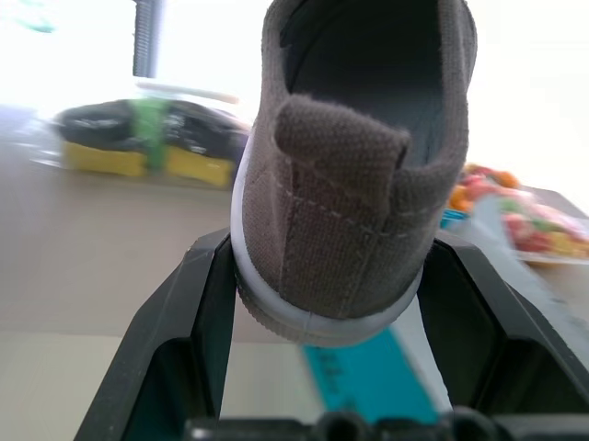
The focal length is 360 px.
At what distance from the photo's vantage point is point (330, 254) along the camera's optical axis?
0.061m

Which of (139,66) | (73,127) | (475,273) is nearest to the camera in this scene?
(475,273)

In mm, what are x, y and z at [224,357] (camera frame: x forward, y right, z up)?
(77, -15, -29)

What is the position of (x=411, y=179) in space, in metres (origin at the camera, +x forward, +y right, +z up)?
(0.054, 0.017, 0.006)

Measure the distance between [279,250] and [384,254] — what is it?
18 mm

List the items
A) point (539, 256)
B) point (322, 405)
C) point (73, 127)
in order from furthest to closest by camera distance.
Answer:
point (539, 256) > point (73, 127) > point (322, 405)

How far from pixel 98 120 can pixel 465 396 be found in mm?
370

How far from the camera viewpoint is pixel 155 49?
653 mm

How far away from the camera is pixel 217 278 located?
7.5cm

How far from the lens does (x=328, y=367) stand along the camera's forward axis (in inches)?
8.90

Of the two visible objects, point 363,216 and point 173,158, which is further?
point 173,158

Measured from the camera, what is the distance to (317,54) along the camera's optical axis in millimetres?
85

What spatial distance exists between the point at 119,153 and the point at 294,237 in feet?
1.113

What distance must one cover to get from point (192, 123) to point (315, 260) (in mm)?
337

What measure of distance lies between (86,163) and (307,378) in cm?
28.2

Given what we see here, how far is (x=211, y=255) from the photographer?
0.259ft

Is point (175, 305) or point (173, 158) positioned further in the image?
point (173, 158)

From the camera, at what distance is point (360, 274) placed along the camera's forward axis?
0.063 m

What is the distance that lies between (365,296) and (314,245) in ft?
0.052

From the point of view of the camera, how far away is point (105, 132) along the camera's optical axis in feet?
1.119

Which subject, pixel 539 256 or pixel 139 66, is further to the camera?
pixel 139 66

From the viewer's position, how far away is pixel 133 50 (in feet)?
2.127

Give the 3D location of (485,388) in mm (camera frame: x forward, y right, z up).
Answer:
(66, 35, -31)
